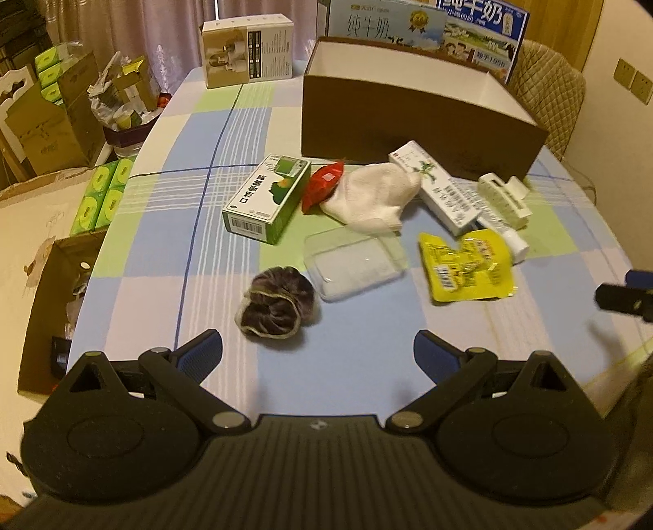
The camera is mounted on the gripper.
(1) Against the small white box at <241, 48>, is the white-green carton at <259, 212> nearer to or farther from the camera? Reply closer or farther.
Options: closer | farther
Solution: closer
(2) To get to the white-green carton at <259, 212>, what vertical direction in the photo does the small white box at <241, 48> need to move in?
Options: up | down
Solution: down
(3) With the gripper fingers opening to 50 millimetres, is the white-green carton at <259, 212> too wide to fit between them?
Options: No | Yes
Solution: Yes
